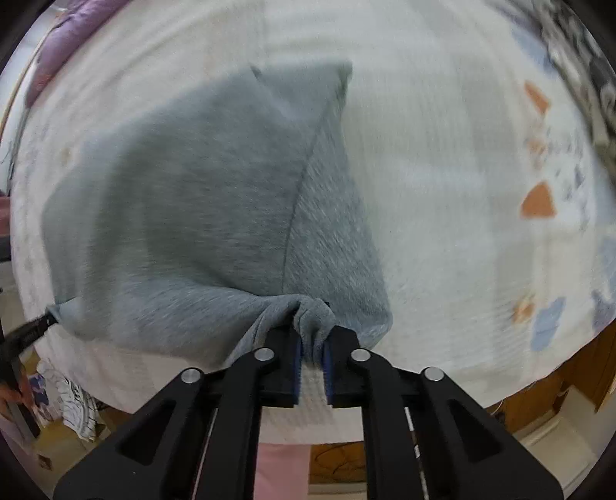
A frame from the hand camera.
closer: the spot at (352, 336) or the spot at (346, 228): the spot at (352, 336)
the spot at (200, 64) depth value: 16 centimetres
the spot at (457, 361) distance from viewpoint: 15 centimetres
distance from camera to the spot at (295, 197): 15 centimetres
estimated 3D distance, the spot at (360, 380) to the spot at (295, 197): 11 centimetres
